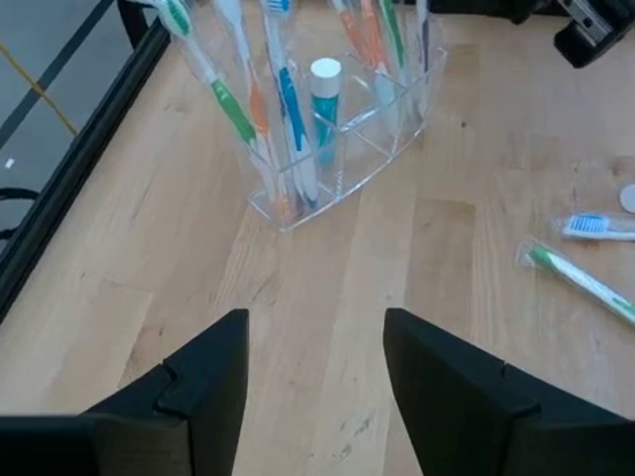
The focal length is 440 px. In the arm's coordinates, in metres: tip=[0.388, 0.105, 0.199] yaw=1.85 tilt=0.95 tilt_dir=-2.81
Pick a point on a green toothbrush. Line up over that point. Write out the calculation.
Green toothbrush: pixel (542, 255)
Spot straight below the gripper: (314, 455)
Offset right in the image ≈ 0.179 m
Offset up in the image ≈ 0.133 m
Image right, in the arm's axes = (cos(yaw), sin(yaw)) = (cos(1.85), sin(1.85)) = (-0.276, 0.961)
Image up, in the arm's axes = (-sin(yaw), cos(yaw)) = (-0.961, -0.276)
Move = offset right × image right + offset up × image up = 0.179 × (-0.276, 0.961) + 0.133 × (-0.961, -0.276) = (-0.177, 0.135) m
New position = tip + move = (0.388, 0.105) + (-0.177, 0.135) = (0.211, 0.240) m
Length of the move = √((-0.177)² + 0.135²) = 0.223 m
Lined up before moving (within 0.02 m)? 0.223 ≥ 0.02, so no
